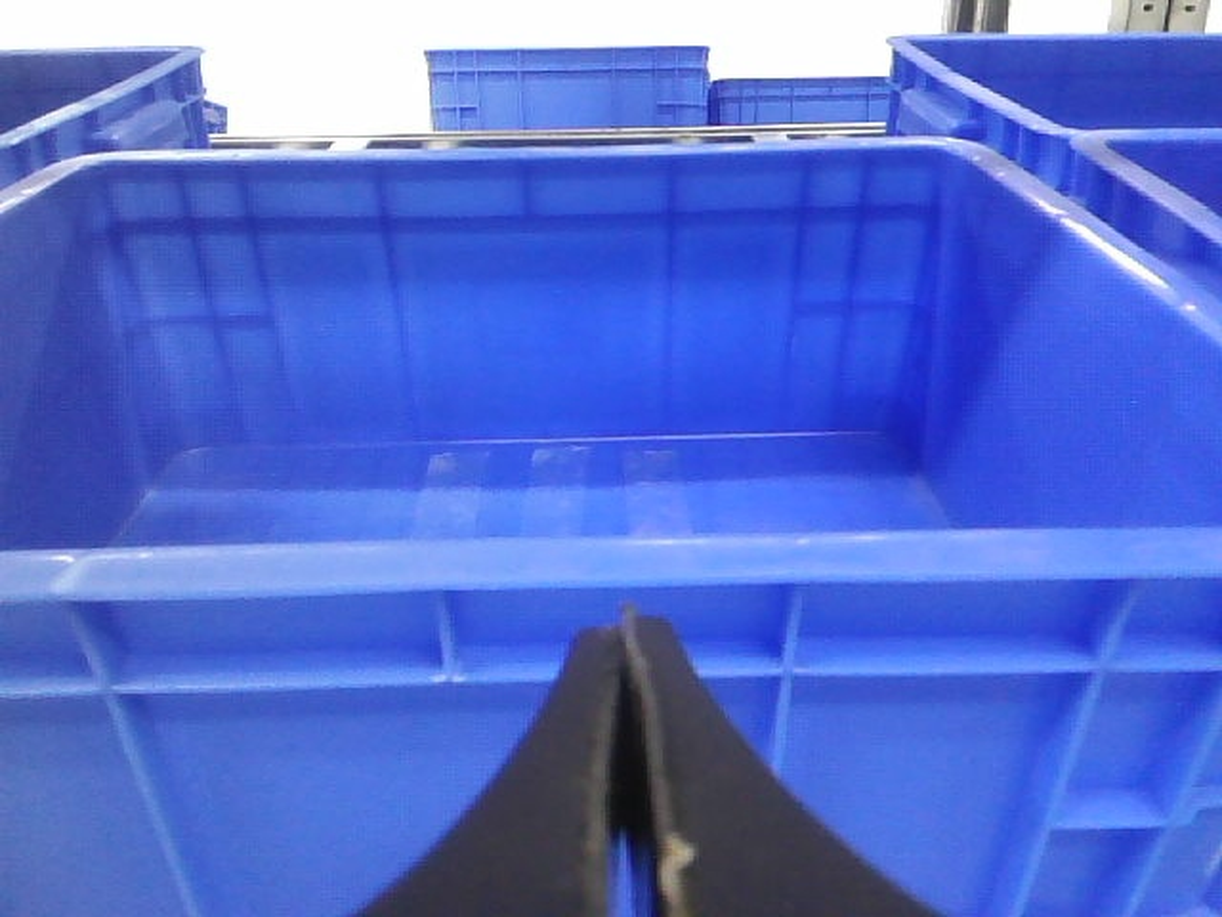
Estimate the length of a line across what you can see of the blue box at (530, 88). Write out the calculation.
Physical span ≈ 39.6 cm
Opposite edges: (431, 90), (707, 86)
Apparent span = √((707 - 431)² + (90 - 86)²) = 276 px
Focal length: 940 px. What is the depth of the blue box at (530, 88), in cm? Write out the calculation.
Distance = focal length · physical span / apparent span = 940 · 39.6 / 276 = 134.9 cm
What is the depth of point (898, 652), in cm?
19.0
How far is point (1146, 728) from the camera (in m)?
0.21
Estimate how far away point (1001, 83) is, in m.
0.73
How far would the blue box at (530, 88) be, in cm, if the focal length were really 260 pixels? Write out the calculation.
Distance = focal length · physical span / apparent span = 260 · 39.6 / 276 = 37.3 cm
